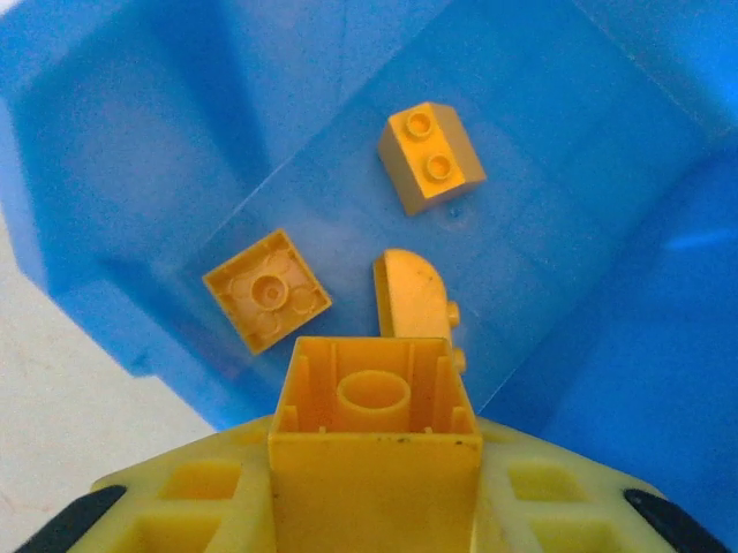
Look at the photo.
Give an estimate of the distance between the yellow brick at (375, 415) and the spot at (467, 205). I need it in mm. About 127 mm.
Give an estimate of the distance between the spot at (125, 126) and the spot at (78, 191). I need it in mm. About 17 mm.
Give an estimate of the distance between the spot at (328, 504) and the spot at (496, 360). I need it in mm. About 126 mm.
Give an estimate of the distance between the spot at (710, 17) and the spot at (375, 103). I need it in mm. About 133 mm.
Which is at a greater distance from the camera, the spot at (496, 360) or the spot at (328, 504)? The spot at (496, 360).
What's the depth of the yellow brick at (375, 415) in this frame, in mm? About 78 mm.
